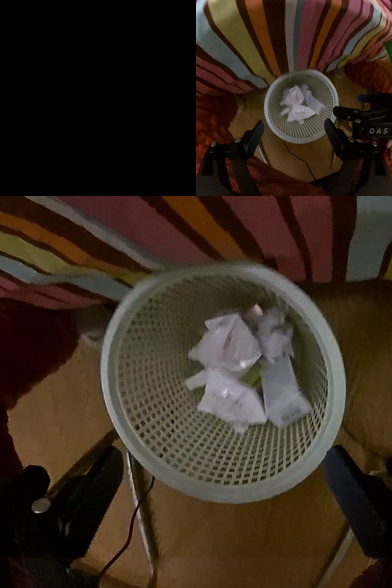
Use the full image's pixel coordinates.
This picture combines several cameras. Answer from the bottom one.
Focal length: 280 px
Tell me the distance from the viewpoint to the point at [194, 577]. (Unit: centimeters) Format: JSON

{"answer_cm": 67}

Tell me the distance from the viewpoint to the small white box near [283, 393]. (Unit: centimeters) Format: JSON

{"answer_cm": 34}

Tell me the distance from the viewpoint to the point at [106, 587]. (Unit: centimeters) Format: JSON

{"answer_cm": 74}

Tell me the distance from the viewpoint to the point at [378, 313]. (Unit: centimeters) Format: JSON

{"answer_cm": 37}

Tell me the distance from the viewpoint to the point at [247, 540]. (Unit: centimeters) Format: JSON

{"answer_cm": 58}

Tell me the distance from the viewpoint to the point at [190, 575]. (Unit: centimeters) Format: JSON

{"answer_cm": 67}

